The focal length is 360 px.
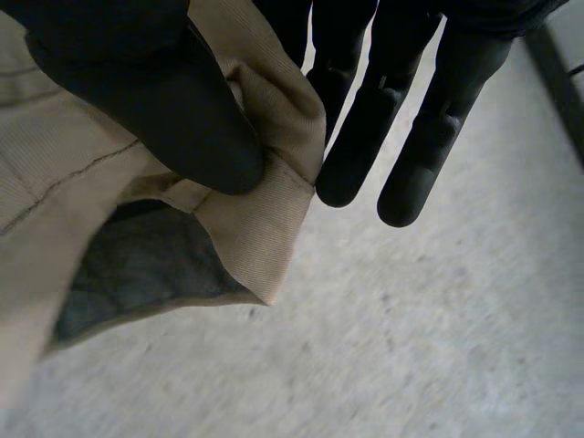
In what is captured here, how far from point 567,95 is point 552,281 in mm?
582

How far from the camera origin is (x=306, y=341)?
0.58 metres

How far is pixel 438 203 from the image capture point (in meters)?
0.79

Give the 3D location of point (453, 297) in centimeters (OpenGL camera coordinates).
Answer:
(34.7, -17.2, -75.1)

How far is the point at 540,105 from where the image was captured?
1.09 metres

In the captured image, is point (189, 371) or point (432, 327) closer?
point (189, 371)

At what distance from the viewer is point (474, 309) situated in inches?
30.33

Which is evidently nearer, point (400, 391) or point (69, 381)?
point (69, 381)

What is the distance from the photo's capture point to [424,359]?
68.0 cm

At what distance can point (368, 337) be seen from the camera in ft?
2.08

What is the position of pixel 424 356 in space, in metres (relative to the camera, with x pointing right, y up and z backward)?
(0.259, -0.268, -0.683)

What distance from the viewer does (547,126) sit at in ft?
3.54

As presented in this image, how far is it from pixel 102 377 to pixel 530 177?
3.567 feet

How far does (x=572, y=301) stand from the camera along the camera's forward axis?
939mm

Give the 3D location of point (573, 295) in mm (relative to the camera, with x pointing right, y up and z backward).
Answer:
(759, -211, -949)

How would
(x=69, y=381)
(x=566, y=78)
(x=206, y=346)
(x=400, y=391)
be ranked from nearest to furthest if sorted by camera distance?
(x=69, y=381), (x=206, y=346), (x=400, y=391), (x=566, y=78)

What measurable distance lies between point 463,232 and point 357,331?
0.37m

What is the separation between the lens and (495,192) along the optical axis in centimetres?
89.4

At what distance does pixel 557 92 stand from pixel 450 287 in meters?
0.80

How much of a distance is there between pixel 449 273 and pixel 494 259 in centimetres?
15.9

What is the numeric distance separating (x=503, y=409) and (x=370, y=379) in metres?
0.35

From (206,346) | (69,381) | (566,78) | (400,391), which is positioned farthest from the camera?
(566,78)

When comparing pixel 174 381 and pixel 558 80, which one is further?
pixel 558 80
